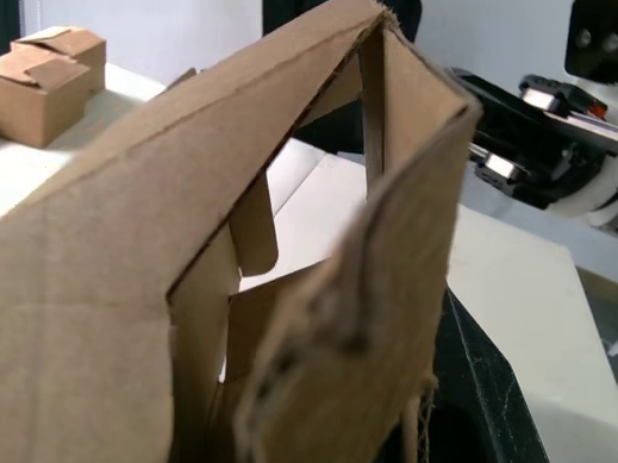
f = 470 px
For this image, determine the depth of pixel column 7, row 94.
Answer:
About 51.2 centimeters
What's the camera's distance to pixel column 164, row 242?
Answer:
About 5.0 centimeters
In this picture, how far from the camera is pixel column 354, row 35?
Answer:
About 5.8 centimeters
